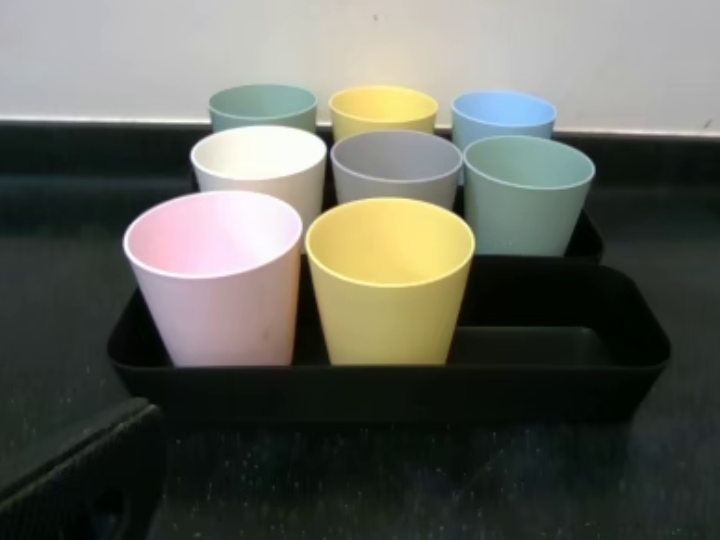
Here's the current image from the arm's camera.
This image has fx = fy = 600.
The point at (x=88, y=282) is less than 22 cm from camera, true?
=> No
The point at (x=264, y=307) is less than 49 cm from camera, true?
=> Yes
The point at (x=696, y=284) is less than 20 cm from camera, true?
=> No
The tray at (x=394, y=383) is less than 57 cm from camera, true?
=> Yes
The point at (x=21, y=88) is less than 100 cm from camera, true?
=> Yes
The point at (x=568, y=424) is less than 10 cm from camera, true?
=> No
